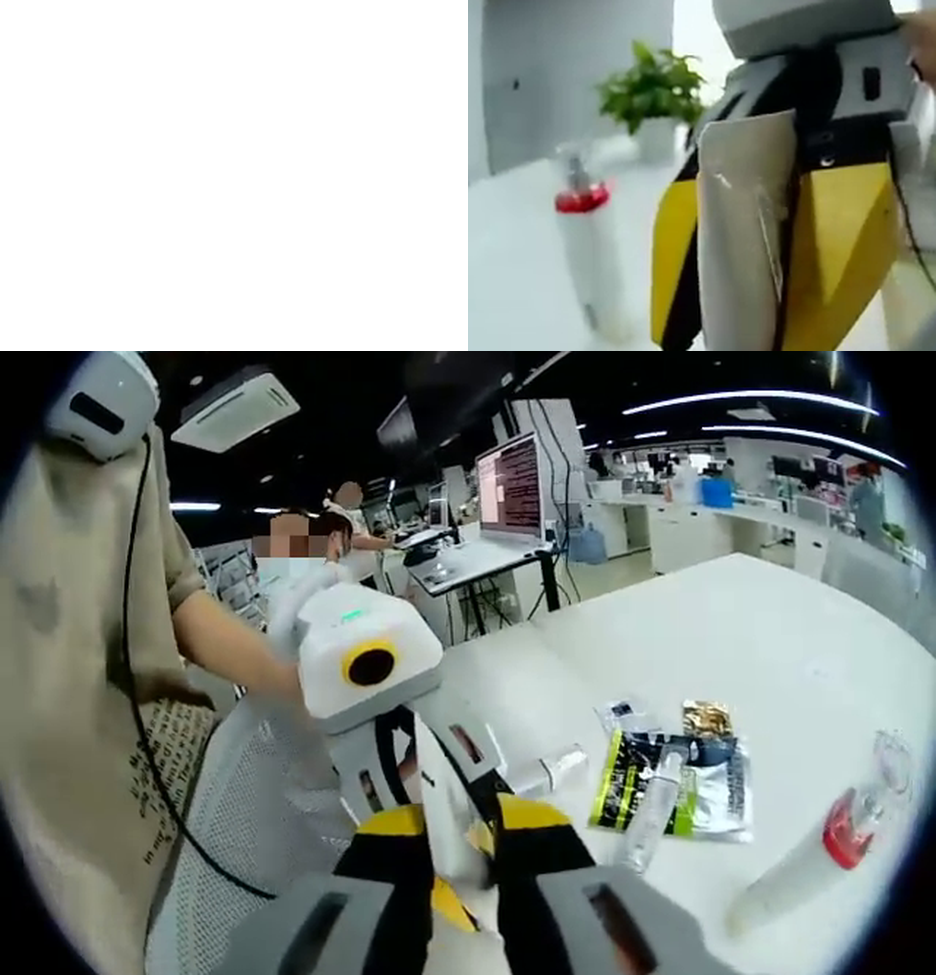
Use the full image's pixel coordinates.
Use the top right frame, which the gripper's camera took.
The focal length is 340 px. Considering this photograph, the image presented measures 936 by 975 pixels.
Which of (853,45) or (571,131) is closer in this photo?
(853,45)

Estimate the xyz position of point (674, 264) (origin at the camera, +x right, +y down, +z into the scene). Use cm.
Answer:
(-0.7, 2.2, 8.3)

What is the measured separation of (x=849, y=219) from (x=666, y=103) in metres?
0.91

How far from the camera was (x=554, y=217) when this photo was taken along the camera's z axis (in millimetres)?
582

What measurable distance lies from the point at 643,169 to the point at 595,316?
67.1 centimetres

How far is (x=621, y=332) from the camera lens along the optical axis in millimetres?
256

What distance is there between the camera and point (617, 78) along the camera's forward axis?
100.8 centimetres

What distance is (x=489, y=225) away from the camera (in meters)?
0.57

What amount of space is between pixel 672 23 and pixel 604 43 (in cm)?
58.9

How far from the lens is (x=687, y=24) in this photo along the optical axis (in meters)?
2.37

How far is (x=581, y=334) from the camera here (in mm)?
268

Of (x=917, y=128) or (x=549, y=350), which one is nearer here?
(x=917, y=128)

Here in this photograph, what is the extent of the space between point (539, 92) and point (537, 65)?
0.27m

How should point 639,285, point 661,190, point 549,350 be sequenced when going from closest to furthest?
1. point 549,350
2. point 639,285
3. point 661,190

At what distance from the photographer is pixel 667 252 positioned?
8.8 centimetres

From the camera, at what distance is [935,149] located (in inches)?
72.75

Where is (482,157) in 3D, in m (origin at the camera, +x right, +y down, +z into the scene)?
(-1.927, -0.259, 2.504)

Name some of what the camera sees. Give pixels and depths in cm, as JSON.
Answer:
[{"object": "red-collared bottle", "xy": [587, 248], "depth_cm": 23.0}, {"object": "white tube", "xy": [745, 312], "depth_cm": 6.7}]
